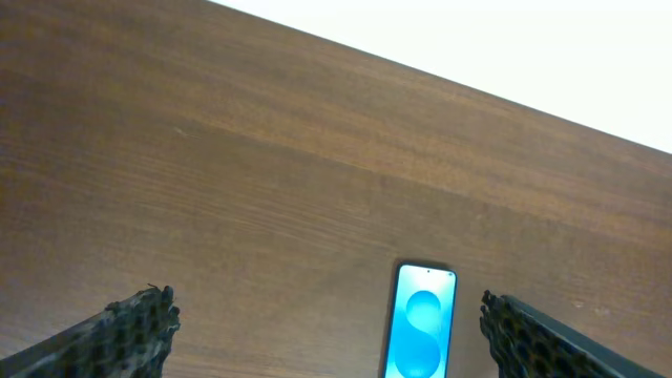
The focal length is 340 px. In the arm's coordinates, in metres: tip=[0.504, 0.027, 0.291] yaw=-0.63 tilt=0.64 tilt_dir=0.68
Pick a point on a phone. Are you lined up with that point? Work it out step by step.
Phone: pixel (425, 284)
Where the gripper would land if lowered vertically: (284, 258)
Offset right in the image ≈ 0.169 m
Offset up in the image ≈ -0.029 m
Image right, in the arm's axes = (cos(yaw), sin(yaw)) = (cos(-0.63), sin(-0.63)) = (0.808, -0.589)
Image up, in the arm's axes = (-sin(yaw), cos(yaw)) = (0.589, 0.808)
Move = offset right × image right + offset up × image up = 0.169 × (0.808, -0.589) + (-0.029) × (0.589, 0.808) = (0.119, -0.123) m
Goal = tip + move = (0.504, 0.027) + (0.119, -0.123) = (0.623, -0.096) m
Length of the move = √(0.119² + (-0.123)²) = 0.171 m
Lined up (within 0.02 m)? 0.171 ≥ 0.02, so no
